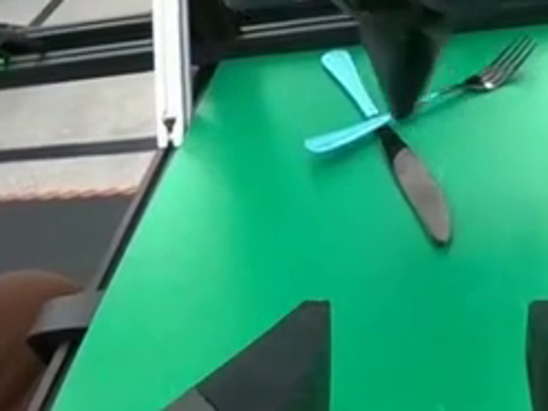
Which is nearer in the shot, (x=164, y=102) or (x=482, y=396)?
(x=482, y=396)

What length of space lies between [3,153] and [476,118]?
6.807ft

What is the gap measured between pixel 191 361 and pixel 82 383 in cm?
5.6

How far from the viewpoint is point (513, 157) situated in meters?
0.408

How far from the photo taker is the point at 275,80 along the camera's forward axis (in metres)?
0.545

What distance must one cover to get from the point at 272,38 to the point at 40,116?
2.001 meters

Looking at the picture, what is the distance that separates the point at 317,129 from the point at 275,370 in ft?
1.349

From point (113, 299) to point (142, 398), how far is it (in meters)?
0.075

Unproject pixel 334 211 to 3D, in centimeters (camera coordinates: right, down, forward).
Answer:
(3.6, 0.3, 41.5)

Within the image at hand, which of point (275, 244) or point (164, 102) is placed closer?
point (275, 244)

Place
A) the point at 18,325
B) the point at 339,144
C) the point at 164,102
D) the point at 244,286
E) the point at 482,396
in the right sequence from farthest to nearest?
the point at 18,325, the point at 164,102, the point at 339,144, the point at 244,286, the point at 482,396

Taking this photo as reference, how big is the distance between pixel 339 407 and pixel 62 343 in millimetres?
165

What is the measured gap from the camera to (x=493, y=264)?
351mm

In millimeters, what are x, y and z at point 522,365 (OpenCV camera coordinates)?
(109, 71, 303)

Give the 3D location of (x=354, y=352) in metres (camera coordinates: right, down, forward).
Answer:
(0.039, 0.069, 0.335)

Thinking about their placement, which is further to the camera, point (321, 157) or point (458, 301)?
point (321, 157)

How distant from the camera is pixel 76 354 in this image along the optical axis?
387mm

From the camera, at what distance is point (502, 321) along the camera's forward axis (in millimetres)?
323

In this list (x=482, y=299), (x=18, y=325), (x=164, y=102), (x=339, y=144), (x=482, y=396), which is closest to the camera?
(x=482, y=396)

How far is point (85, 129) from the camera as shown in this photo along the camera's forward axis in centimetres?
228.0

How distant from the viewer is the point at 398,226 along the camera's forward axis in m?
0.391

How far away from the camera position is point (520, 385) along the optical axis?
0.296 m

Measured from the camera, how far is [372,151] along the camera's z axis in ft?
1.470
